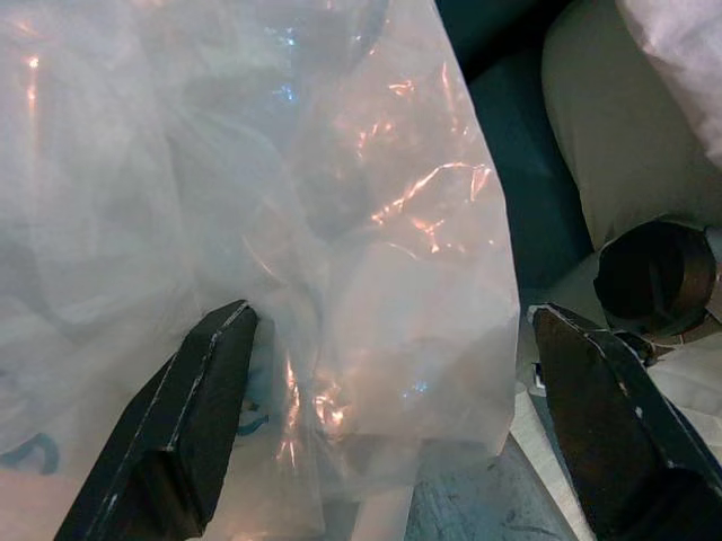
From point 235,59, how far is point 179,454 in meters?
0.080

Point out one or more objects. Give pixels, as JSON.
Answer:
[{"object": "clear plastic bag", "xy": [283, 224]}]

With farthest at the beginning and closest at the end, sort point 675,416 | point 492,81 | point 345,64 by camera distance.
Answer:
point 492,81
point 345,64
point 675,416

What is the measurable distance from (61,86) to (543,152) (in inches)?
16.18

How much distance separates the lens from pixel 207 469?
0.078m

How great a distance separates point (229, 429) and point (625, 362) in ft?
0.249

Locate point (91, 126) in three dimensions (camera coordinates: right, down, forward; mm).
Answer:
(-56, -29, 94)

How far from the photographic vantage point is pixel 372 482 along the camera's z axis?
0.354 feet

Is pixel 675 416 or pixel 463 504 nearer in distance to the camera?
pixel 675 416

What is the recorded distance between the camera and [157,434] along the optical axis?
69 millimetres

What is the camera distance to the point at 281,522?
0.104 metres

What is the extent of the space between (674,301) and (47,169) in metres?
0.369

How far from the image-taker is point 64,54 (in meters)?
0.091

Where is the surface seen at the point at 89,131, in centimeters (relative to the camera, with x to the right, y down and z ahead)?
(-5.6, -2.8, 9.4)

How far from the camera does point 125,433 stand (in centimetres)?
6.9

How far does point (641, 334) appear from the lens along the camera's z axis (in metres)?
0.372

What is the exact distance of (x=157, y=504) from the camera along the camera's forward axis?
69 millimetres

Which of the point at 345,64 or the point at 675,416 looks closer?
the point at 675,416
